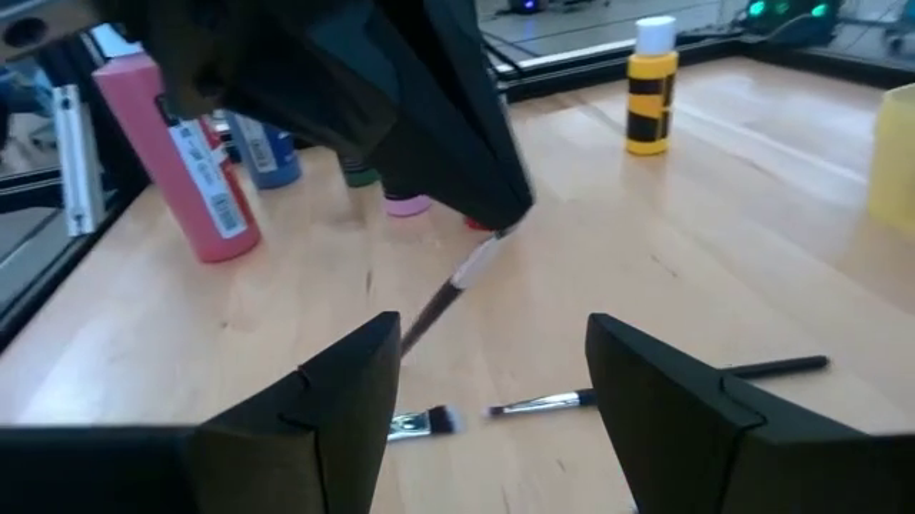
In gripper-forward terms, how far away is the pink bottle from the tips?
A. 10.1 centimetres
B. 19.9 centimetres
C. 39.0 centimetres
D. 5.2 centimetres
B.

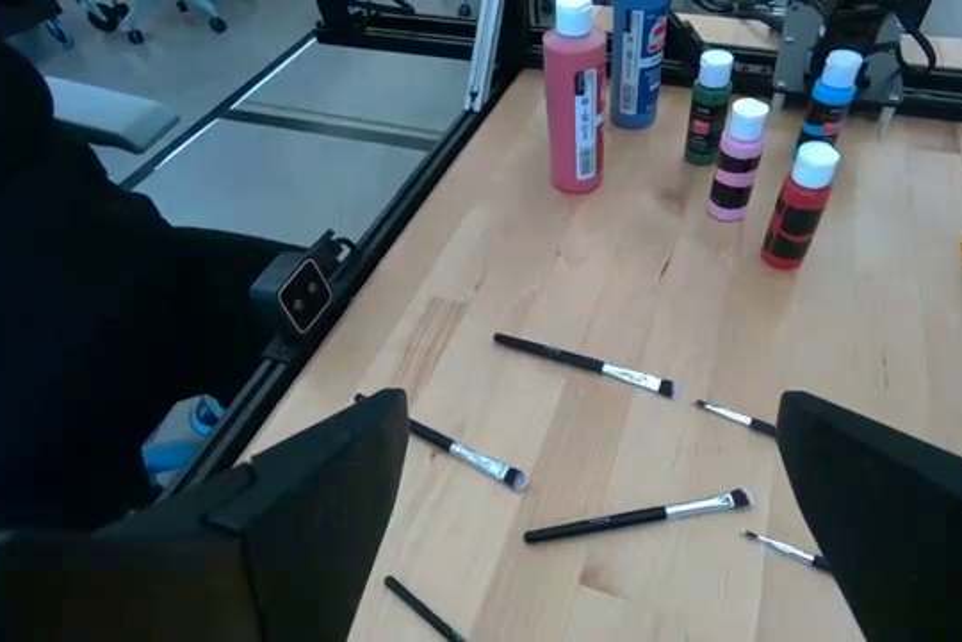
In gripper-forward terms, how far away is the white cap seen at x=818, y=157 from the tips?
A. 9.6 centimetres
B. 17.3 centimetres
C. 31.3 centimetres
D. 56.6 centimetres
C.

